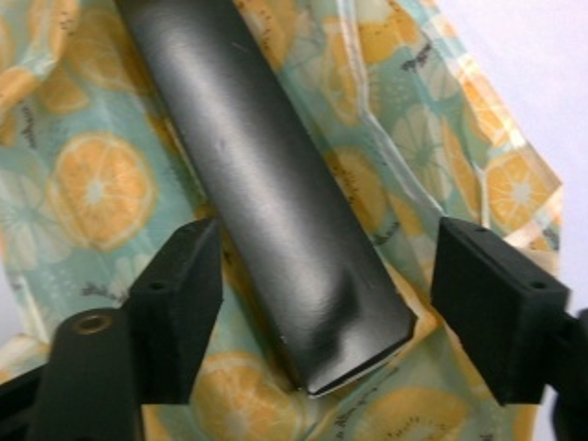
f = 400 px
A string stretched from the spot at pixel (192,212) to the spot at pixel (33,316) would measure 7.0 cm.
The nearer to the camera, of the spot at pixel (26,263) and the spot at pixel (342,169), is the spot at pixel (26,263).
Along the camera's viewing axis, the spot at pixel (33,316) is 14.8 cm out.
Measured from the camera, the spot at pixel (566,261) is 22.6 cm away.
Of the spot at pixel (291,339) and the spot at pixel (41,100), the one nearer the lens is the spot at pixel (291,339).
